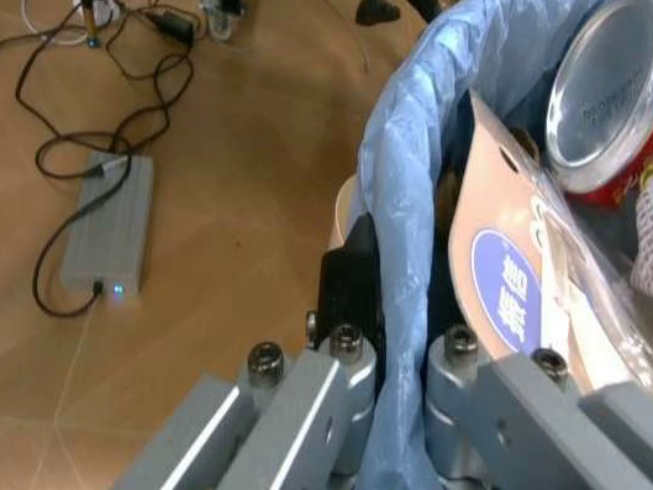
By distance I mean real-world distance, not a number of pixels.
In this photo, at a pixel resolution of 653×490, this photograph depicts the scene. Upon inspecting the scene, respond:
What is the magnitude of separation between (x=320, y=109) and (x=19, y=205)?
0.78 metres

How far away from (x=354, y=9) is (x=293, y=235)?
897 millimetres

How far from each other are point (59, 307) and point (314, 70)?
0.89 m

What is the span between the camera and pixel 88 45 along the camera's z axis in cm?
112.3

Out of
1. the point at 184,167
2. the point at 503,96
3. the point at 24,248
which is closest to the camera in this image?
the point at 503,96

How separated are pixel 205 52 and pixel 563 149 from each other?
1248 mm

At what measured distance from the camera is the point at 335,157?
117.6 centimetres

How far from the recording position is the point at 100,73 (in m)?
1.09

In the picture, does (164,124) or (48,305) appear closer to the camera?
(48,305)

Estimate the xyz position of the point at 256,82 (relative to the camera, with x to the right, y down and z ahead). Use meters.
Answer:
(-0.213, -0.373, 1.229)

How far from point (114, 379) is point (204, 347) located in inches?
6.49

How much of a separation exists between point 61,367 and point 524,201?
2.803ft

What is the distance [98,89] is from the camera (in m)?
1.06

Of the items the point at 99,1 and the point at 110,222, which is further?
the point at 99,1

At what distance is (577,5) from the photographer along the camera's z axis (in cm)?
13.5

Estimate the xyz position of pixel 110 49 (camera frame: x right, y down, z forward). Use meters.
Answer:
(-0.600, -0.408, 1.135)

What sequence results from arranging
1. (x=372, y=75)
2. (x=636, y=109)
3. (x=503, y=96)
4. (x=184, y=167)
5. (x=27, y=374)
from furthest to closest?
(x=372, y=75), (x=184, y=167), (x=27, y=374), (x=503, y=96), (x=636, y=109)

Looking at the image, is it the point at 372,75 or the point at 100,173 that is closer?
the point at 100,173

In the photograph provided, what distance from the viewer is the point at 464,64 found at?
0.12m

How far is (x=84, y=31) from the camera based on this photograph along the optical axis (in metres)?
1.14

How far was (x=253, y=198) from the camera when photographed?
3.394ft

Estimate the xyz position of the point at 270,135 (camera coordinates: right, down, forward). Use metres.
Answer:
(-0.156, -0.235, 1.147)

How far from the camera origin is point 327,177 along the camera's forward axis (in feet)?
3.71
